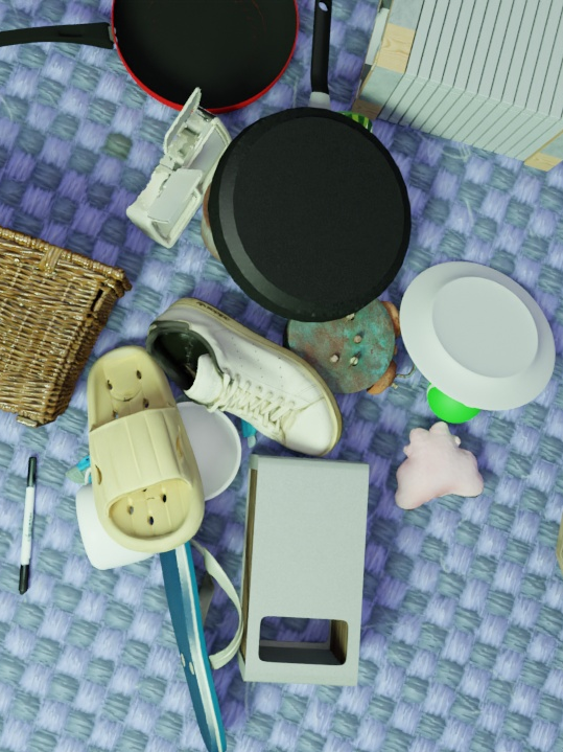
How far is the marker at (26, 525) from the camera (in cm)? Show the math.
Edges: (33, 455), (23, 594)
Actual span across the line of sight ≈ 15.4 cm
Apparent span = √((33 − 23)² + (594 − 455)²) = 139 px
Focal length ≈ 960 px
Depth = focal length × actual span ÷ apparent span = 960 × 15.4 ÷ 139 = 106.4 cm
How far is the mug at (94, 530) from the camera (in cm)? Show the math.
Edges: (77, 490), (142, 561)
Actual span across the line of sight ≈ 10.3 cm
Apparent span = √((142 − 77)² + (561 − 490)²) = 96 px
Depth = focal length × actual span ÷ apparent span = 960 × 10.3 ÷ 96 = 103.0 cm
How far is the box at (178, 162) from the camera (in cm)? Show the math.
Edges: (213, 114), (149, 237)
Actual span across the line of sight ≈ 14.6 cm
Apparent span = √((213 − 149)² + (237 − 114)²) = 139 px
Depth = focal length × actual span ÷ apparent span = 960 × 14.6 ÷ 139 = 100.8 cm
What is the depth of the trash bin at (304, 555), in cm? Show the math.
Edges: (307, 457), (294, 684)
Actual span across the line of sight ≈ 24.3 cm
Apparent span = √((307 − 294)² + (684 − 457)²) = 227 px
Depth = focal length × actual span ÷ apparent span = 960 × 24.3 ÷ 227 = 102.8 cm
